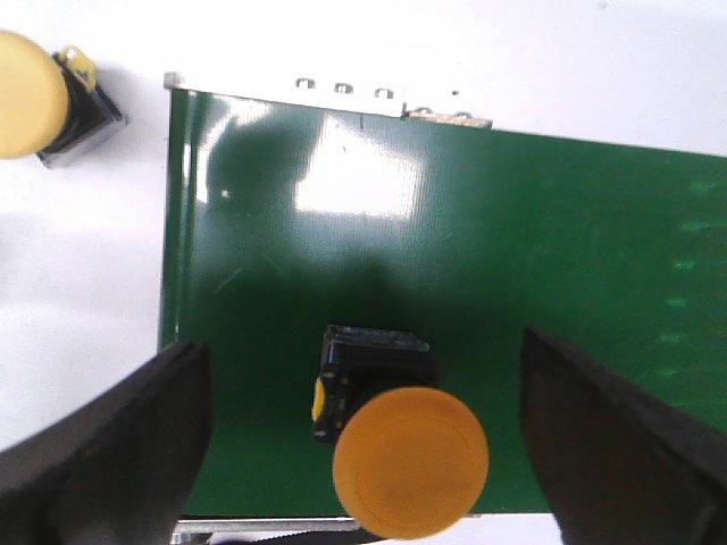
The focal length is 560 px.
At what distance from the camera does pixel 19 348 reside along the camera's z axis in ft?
0.825

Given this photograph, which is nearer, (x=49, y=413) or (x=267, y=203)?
(x=267, y=203)

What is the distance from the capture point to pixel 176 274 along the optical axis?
0.192 metres

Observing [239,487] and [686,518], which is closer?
[686,518]

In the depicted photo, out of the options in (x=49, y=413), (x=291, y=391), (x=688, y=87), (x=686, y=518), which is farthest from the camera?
(x=688, y=87)

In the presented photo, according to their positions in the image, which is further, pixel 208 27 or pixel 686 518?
pixel 208 27

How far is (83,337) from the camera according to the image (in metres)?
0.255

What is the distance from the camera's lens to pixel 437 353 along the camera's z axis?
21.1 cm

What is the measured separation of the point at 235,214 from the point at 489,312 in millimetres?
100

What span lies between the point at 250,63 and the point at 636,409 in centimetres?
21.8

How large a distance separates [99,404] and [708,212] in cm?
22.4

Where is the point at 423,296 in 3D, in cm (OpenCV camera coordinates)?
(2.2, 1.8, 20.6)

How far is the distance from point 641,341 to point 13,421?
0.903 feet

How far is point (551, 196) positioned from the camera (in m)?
0.208

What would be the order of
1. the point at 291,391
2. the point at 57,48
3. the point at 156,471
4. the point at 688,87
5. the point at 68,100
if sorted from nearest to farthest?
the point at 156,471 → the point at 68,100 → the point at 291,391 → the point at 57,48 → the point at 688,87

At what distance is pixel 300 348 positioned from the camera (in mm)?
202

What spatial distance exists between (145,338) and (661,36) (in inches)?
11.48

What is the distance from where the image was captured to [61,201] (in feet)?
0.807

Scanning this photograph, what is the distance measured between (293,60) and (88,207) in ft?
0.368

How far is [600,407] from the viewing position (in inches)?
3.48

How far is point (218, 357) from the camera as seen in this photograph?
7.76 inches

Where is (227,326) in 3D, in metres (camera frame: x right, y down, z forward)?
(-0.048, 0.028, 0.196)

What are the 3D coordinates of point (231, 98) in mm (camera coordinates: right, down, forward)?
(-44, -49, 185)
